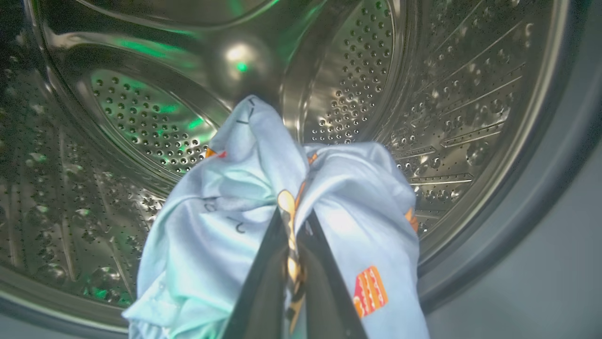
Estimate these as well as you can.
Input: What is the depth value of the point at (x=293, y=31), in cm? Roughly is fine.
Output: About 29 centimeters.
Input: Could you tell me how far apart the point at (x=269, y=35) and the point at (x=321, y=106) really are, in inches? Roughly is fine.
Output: About 5 inches.
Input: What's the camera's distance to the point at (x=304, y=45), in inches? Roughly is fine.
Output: About 12 inches.
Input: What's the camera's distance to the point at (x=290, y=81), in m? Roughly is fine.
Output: About 0.33 meters.
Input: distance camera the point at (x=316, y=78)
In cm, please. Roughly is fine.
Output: About 34 centimeters.
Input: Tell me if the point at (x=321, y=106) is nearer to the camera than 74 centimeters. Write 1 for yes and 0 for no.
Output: 1
